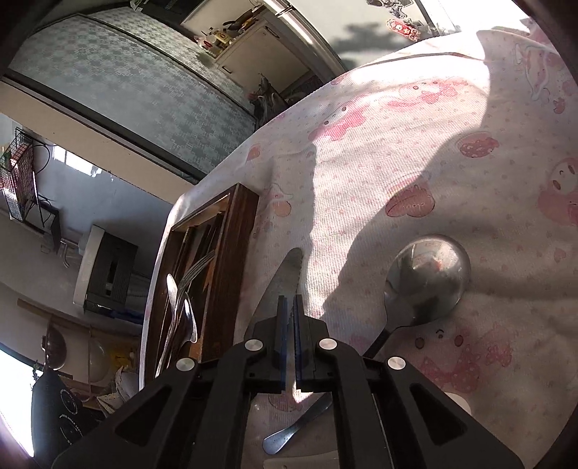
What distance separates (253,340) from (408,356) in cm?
7.4

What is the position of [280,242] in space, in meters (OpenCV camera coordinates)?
(-0.006, 0.000, 0.173)

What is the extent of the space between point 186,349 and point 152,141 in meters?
0.882

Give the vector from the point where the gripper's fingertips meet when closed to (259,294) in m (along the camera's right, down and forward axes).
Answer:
(-0.023, 0.003, 0.038)

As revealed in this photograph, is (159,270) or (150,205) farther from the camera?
(150,205)

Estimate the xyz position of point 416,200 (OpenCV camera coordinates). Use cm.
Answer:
(7.5, -2.5, 11.2)

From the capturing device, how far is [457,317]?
0.076m

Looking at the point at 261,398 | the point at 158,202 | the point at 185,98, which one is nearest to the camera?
the point at 261,398

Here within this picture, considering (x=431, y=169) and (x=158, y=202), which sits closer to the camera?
(x=431, y=169)

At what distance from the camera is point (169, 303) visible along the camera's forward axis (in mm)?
258

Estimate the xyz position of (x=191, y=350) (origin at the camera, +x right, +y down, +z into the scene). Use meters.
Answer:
(-0.099, 0.110, 0.192)

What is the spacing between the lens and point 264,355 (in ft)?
0.262

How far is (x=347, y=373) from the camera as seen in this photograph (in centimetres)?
6.3

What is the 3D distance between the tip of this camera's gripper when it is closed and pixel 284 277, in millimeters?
28

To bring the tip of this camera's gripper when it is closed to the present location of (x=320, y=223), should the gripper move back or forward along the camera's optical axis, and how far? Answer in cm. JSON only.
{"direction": "forward", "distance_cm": 2.6}

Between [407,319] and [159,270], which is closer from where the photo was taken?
[407,319]

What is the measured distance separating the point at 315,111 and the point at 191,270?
218 mm

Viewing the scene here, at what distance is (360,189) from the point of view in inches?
5.60

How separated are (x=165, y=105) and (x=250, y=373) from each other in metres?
1.243

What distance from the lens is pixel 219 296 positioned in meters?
0.170

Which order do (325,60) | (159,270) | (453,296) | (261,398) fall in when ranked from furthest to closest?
(325,60) → (159,270) → (261,398) → (453,296)

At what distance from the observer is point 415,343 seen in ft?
0.282

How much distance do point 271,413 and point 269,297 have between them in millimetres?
87

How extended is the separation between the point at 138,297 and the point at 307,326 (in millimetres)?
1224

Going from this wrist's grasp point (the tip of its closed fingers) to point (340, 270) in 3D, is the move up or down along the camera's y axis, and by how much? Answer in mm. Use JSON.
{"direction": "up", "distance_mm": 20}

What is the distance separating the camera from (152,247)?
0.902 metres

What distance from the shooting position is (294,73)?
4.999 ft
